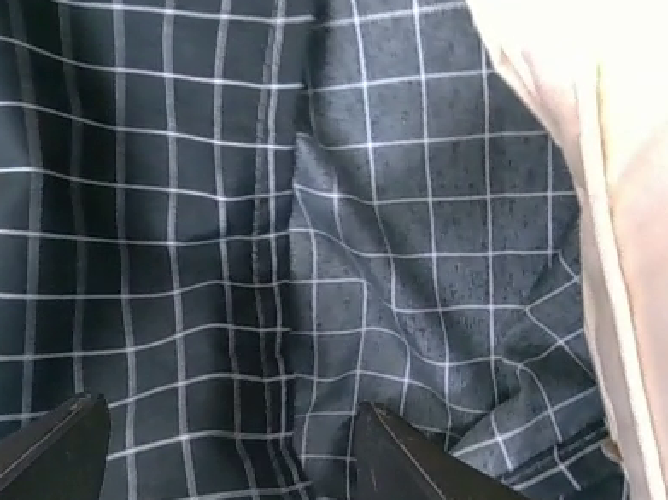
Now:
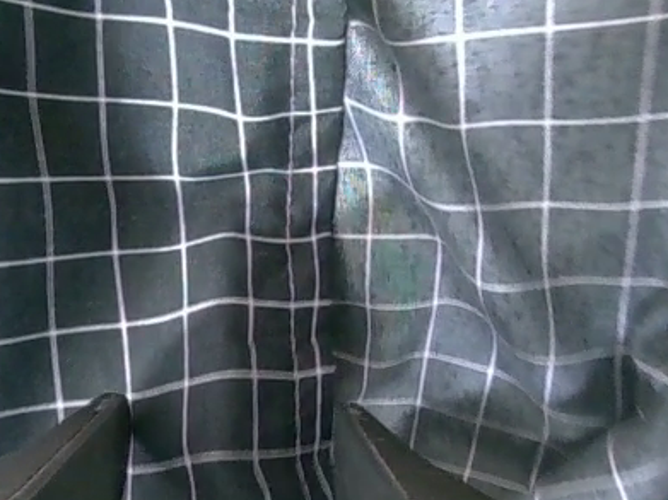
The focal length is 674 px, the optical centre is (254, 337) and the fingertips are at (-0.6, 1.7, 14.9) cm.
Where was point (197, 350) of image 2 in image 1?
[190, 360]
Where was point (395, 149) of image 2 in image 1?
[331, 216]
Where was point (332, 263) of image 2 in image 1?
[288, 302]
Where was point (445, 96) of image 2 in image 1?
[362, 183]
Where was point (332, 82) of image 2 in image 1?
[285, 174]
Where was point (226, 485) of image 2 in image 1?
[215, 454]
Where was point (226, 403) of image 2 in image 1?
[214, 396]
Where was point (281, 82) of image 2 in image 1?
[249, 174]
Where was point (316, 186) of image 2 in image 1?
[274, 247]
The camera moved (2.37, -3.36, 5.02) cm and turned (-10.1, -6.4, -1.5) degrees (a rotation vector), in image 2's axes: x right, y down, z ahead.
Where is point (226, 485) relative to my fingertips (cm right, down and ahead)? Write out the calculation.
Match in image 1: (215, 454)
Lens distortion: small
With the camera's turn undone = (215, 454) rotated by (10.1, 6.4, 1.5) degrees = (289, 334)
Parallax in y = 334 − 485 = -151 px
Pixels from centre = 334 − 337 = -3 px
Depth = (focal length × move down − pixels from centre × move ahead) ÷ parallax = (674 × (-3.36) − (-3) × 5.02) ÷ (-151) = (-2264.64 − (-15.06)) ÷ (-151) = -2249.58 ÷ (-151) = 14.9 cm
Right of the camera = (x − centre x) × depth ÷ focal length = (226 − 254) × 14.9 ÷ 674 = -0.6 cm
Down from the camera = (y − centre y) × depth ÷ focal length = (485 − 337) × 14.9 ÷ 674 = 3.3 cm
From the fingertips = (right, down, depth) − fingertips = (-0.6, 3.3, 14.9) − (-0.6, 1.7, 14.9) = (0.0, 1.6, 0.0) cm
Would closing now pinch that exact spot? yes
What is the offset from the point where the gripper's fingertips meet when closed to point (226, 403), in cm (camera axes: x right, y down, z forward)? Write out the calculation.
Match in image 1: (214, 396)
Lens distortion: small
With the camera's turn undone = (214, 396) rotated by (10.1, 6.4, 1.5) degrees = (290, 277)
Parallax in y = 277 − 403 = -126 px
Pixels from centre = 277 − 337 = -60 px
Depth = (focal length × move down − pixels from centre × move ahead) ÷ parallax = (674 × (-3.36) − (-60) × 5.02) ÷ (-126) = (-2264.64 − (-301.2)) ÷ (-126) = -1963.44 ÷ (-126) = 15.6 cm
Right of the camera = (x − centre x) × depth ÷ focal length = (226 − 254) × 15.6 ÷ 674 = -0.6 cm
Down from the camera = (y − centre y) × depth ÷ focal length = (403 − 337) × 15.6 ÷ 674 = 1.5 cm
From the fingertips = (right, down, depth) − fingertips = (-0.6, 1.5, 15.6) − (-0.6, 1.7, 14.9) = (0.0, -0.2, 0.7) cm
Would closing now pinch that exact spot? maybe
